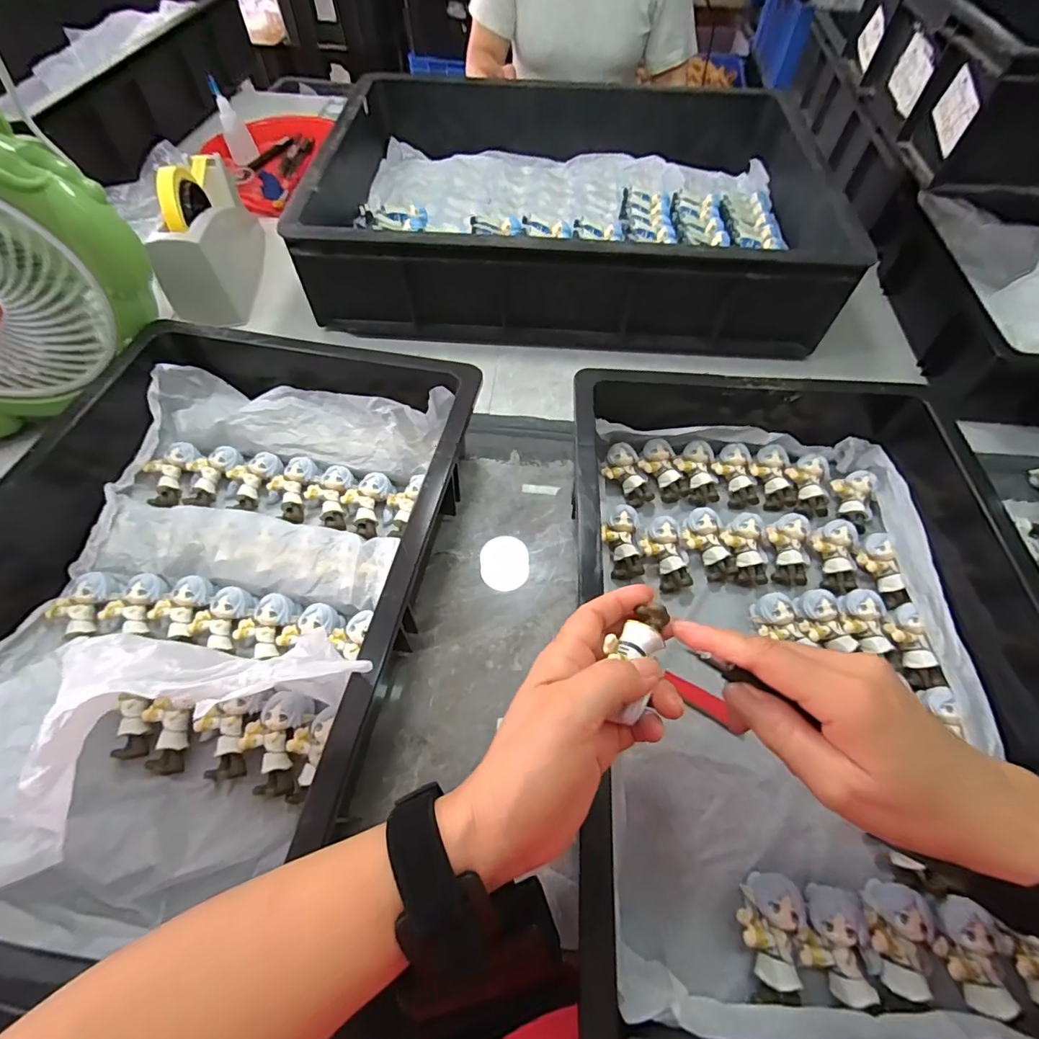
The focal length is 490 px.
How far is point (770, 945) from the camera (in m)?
0.27
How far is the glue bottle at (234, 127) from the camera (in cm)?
75.6
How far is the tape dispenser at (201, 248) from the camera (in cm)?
57.0
